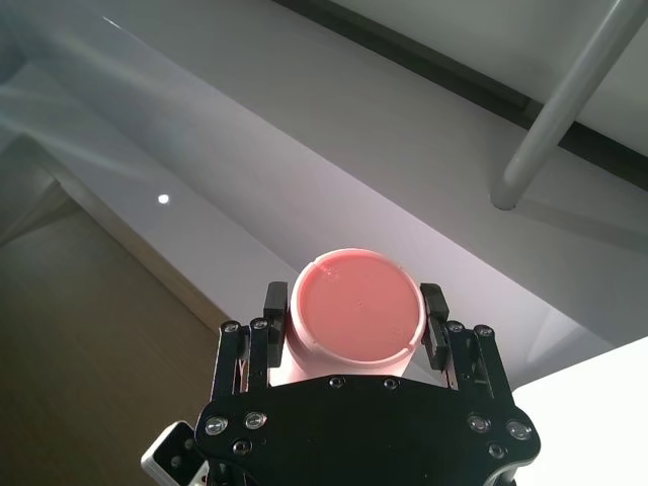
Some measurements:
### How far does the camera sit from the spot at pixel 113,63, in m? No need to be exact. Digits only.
1.16

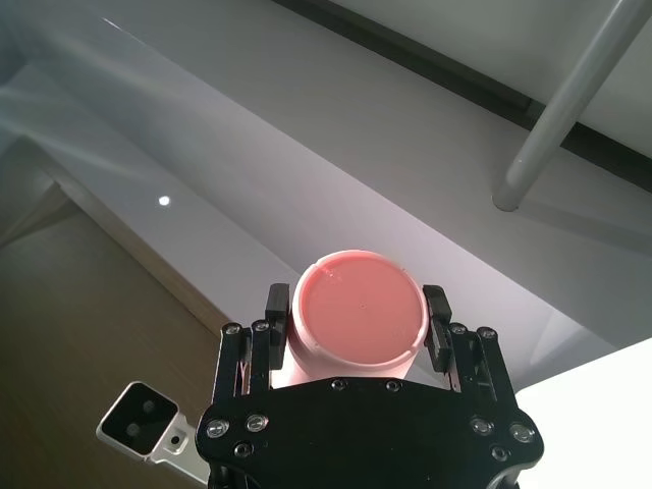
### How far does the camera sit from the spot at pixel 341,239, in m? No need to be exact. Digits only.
0.93

